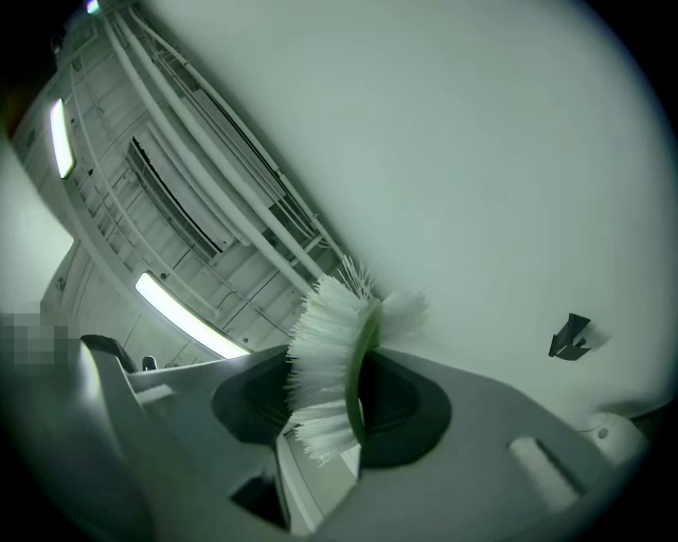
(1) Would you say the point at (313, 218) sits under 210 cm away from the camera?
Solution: yes
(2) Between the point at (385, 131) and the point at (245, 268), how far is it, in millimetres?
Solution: 1454 mm
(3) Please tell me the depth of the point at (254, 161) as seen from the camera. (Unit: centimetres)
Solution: 98.9 cm
